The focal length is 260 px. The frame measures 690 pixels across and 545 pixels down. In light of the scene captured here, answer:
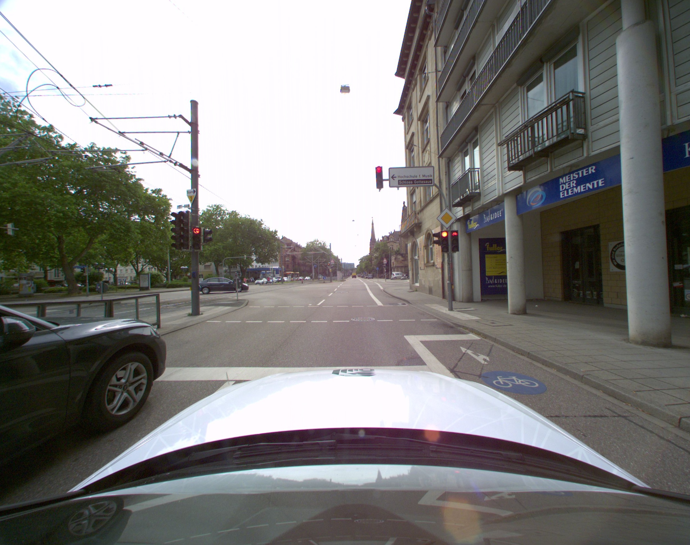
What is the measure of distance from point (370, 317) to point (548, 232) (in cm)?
938

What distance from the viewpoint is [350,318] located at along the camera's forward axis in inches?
332

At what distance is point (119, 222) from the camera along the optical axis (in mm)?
29304

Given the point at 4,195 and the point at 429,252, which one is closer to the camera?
the point at 429,252

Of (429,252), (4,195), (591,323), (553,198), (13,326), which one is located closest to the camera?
(13,326)

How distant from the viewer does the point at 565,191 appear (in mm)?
6551

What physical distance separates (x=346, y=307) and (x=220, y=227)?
67.7m

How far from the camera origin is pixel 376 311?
33.4 feet

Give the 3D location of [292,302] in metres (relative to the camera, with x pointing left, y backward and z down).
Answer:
(3.09, -14.03, 1.70)

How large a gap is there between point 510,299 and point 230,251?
69613 mm

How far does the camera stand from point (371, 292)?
21.4 m

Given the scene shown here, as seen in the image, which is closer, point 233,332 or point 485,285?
point 233,332

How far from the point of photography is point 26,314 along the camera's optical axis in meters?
1.99

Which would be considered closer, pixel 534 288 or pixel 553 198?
pixel 553 198

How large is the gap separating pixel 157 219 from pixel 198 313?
33902mm

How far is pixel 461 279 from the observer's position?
40.2ft

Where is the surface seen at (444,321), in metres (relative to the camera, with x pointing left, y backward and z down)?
(-2.79, -7.62, 1.49)

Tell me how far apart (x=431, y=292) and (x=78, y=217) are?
34591 millimetres

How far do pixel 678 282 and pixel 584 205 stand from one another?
3995 mm

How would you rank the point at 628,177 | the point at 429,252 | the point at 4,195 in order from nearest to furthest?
the point at 628,177
the point at 429,252
the point at 4,195

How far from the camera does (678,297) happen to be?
771 centimetres

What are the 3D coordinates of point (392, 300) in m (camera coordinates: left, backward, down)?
(-2.43, -14.64, 1.66)

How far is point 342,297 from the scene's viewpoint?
1777cm
